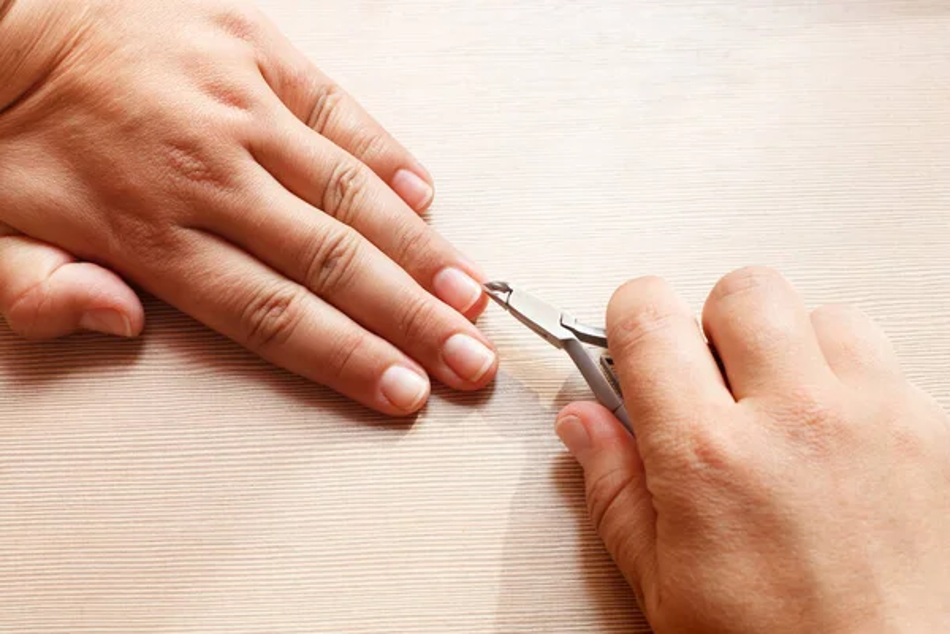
Q: Estimate the camera's range to the metal nail clipper. Measure in inches.
A: 11.5 inches
